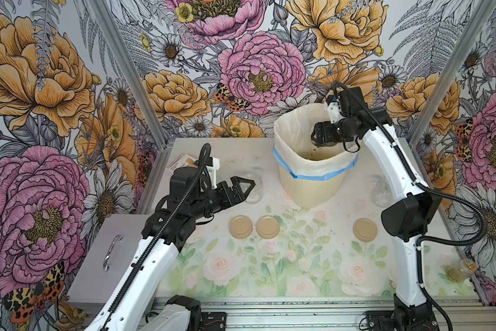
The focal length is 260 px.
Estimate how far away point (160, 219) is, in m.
0.525
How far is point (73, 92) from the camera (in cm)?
72.7
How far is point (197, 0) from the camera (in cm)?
82.6
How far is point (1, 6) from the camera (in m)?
0.538
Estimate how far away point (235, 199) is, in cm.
65.3
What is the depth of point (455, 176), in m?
0.993
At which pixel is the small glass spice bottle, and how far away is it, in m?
(461, 269), 0.789 m
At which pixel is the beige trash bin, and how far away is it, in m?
(308, 195), 1.037 m
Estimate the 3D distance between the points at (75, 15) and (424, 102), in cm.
127.3
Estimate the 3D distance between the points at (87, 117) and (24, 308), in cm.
50.3
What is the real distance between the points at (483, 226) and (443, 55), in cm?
74.0
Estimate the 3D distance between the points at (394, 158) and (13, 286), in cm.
87.2
